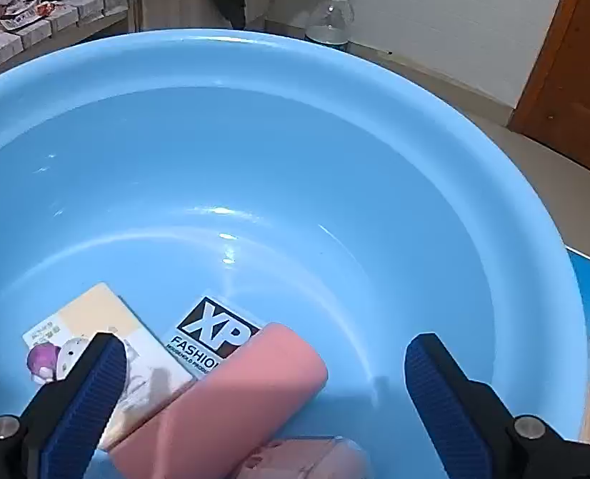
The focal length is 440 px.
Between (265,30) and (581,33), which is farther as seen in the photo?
(265,30)

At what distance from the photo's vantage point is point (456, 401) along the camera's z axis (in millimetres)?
84

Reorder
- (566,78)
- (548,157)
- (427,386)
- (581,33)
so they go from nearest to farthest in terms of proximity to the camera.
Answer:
(427,386) < (581,33) < (566,78) < (548,157)

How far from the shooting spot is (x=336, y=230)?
20.8 cm

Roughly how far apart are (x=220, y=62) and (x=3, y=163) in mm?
122

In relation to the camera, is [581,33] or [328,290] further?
[581,33]

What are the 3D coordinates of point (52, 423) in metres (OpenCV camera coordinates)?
(-0.046, 0.036, 0.069)

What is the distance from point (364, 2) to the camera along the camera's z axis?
4.470 feet

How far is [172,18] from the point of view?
3.409 feet

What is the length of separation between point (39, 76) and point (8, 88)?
1.8cm

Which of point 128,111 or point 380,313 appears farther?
point 128,111

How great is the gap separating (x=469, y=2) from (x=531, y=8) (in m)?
0.209

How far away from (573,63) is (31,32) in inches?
59.67

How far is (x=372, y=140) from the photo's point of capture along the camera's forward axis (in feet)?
0.631

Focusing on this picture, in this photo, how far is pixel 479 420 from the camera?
0.077 m

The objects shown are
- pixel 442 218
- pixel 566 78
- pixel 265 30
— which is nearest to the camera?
pixel 442 218

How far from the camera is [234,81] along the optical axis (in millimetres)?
213

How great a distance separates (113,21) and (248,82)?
87.1cm

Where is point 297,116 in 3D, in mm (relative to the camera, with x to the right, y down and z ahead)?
(2, -61, 210)

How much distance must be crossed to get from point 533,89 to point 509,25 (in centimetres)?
23.6

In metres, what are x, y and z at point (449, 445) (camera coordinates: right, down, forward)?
(0.034, 0.045, 0.085)

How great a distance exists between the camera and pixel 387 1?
1324 mm

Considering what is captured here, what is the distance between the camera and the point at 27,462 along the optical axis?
0.196 feet
